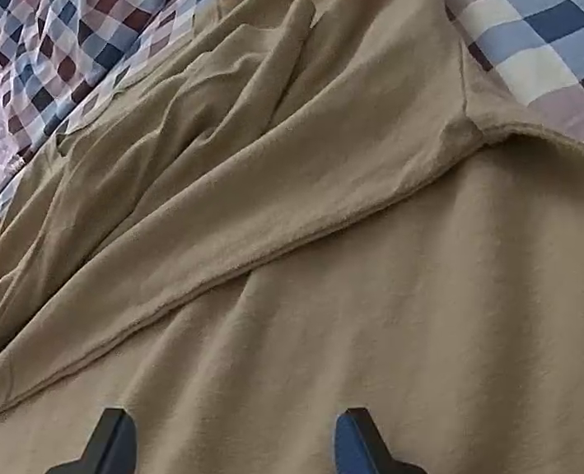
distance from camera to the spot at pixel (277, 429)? 14 cm
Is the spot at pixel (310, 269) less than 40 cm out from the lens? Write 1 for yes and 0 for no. 1
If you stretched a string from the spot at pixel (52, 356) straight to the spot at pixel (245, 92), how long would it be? 16 cm
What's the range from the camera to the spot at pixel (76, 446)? 19 cm
